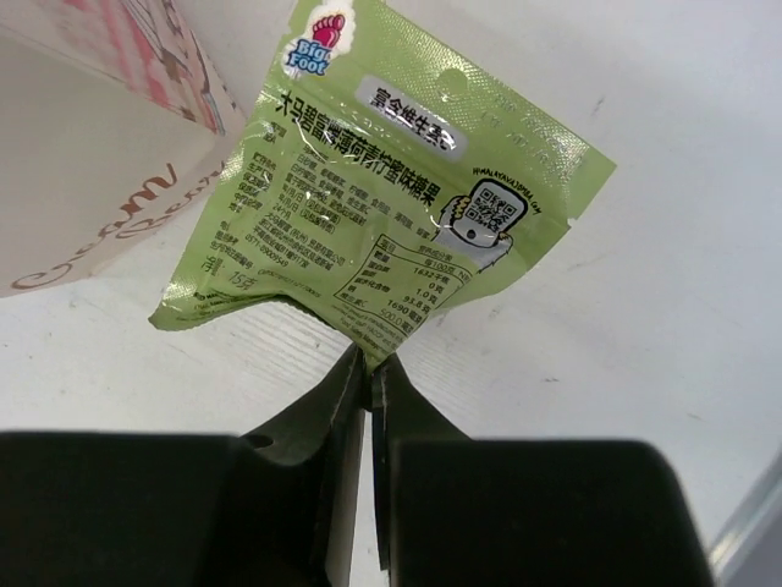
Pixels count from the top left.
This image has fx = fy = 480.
(1) The green packet @ x=391, y=184 is how far from the camera (centimetres)? Round it. Don't use digits.
Solution: Eleven centimetres.
(2) Can you confirm the jaws are lined up with the green packet @ x=391, y=184 to within 3 centimetres? Reply YES or NO.
Solution: NO.
